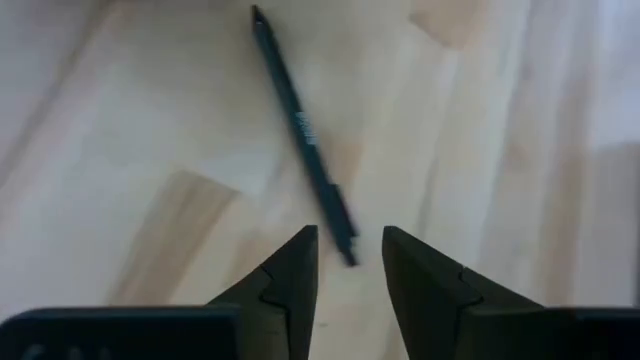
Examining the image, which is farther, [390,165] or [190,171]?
[390,165]

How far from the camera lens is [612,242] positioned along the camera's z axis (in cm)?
23.2

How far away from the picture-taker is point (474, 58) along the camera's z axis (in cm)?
21.7

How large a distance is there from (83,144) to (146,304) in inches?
2.93

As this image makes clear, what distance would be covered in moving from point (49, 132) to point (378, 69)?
166 millimetres

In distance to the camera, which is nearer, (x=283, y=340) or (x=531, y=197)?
(x=283, y=340)

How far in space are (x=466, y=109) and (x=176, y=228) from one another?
0.184 m

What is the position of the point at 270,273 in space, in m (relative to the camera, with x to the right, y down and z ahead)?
(-0.011, 0.020, 0.071)

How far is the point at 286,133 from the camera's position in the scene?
16.8cm

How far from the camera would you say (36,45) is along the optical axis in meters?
0.139

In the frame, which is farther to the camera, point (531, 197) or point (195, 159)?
point (531, 197)

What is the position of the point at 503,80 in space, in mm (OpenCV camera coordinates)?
(125, -71, 222)

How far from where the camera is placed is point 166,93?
15.3 centimetres

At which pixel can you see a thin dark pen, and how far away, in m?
[299, 130], 0.169 m

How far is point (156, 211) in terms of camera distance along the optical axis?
5.67 inches

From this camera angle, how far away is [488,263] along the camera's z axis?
0.195 meters

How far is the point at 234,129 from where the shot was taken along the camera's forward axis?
0.160m

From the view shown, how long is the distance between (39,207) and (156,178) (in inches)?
1.76
